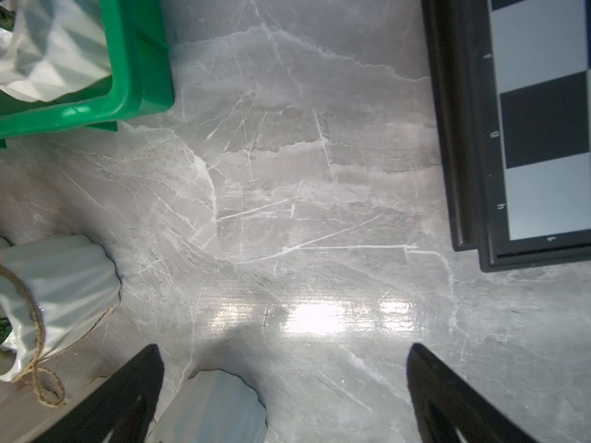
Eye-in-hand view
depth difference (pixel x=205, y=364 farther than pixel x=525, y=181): 4 in.
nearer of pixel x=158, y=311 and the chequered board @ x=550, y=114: The chequered board @ x=550, y=114.
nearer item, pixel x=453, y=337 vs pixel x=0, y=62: Pixel x=0, y=62.
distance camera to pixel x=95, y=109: 5 in.
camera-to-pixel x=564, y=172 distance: 5 in.
